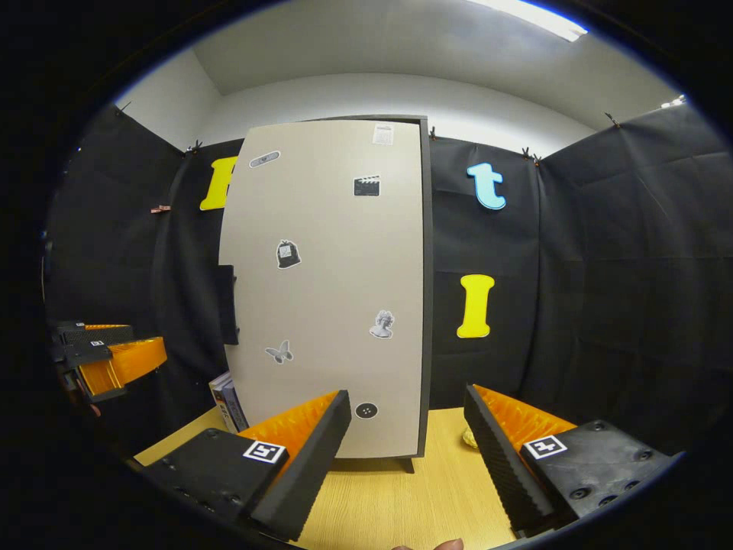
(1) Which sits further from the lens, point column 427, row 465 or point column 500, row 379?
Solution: Point column 500, row 379.
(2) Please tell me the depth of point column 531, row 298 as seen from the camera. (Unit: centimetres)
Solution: 84.5 centimeters.
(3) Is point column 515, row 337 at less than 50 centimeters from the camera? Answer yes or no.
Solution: No.
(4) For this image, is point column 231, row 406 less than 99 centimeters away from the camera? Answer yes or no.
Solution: Yes.
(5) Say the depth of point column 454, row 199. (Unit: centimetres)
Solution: 84.7 centimeters.
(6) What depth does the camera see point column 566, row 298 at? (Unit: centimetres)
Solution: 67.5 centimeters.
